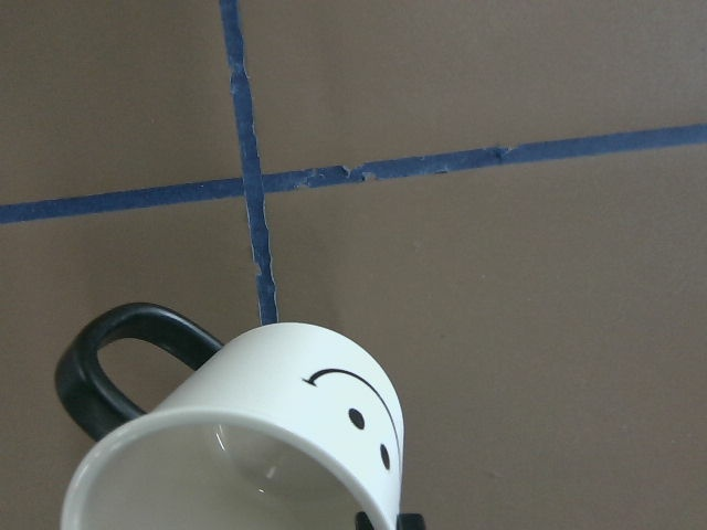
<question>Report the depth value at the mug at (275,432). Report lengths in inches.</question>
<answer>4.9 in.</answer>
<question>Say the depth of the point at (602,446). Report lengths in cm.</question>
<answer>26.6 cm.</answer>
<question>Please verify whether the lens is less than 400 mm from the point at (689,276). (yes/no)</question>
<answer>Yes.</answer>
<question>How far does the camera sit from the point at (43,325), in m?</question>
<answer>0.274 m.</answer>
